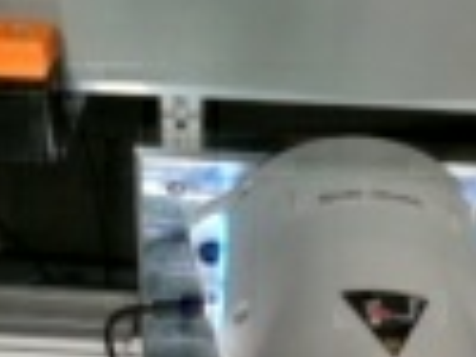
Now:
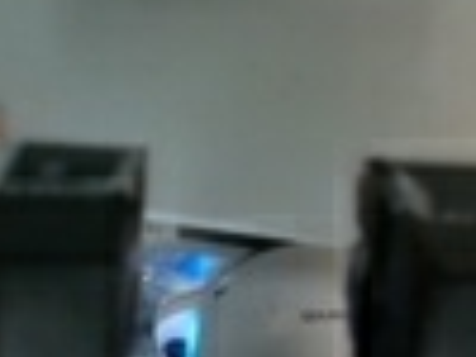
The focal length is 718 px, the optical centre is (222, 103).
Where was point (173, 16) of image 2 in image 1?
out of view
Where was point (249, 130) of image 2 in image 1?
[264, 4]
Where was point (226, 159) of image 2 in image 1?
[246, 32]
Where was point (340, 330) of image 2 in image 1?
[353, 206]
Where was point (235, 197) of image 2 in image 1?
[256, 66]
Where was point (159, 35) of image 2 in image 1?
out of view
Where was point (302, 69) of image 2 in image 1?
out of view
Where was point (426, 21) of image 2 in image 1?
out of view
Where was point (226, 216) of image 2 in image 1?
[249, 84]
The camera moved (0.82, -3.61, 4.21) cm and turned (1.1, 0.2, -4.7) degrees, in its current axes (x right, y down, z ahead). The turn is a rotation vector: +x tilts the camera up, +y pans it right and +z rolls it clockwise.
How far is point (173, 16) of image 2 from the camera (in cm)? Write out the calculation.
In image 1: out of view, so can't triangulate
Depth by eye ≈ 19.0 cm
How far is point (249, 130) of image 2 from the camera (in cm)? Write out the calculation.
In image 1: (264, 4)
Lens distortion: small
Without the rotation = (264, 4) rotated by (-1.1, -0.2, 4.7) degrees = (269, 22)
Disparity in y = 22 - 130 = -108 px
Pixels from centre = 22 - 103 = -81 px
Depth = (focal length × move down - pixels from centre × move ahead) / disparity = (718 × (-3.61) - (-81) × 4.21) / (-108) = (-2591.98 - (-341.01)) / (-108) = -2250.97 / (-108) = 20.8 cm
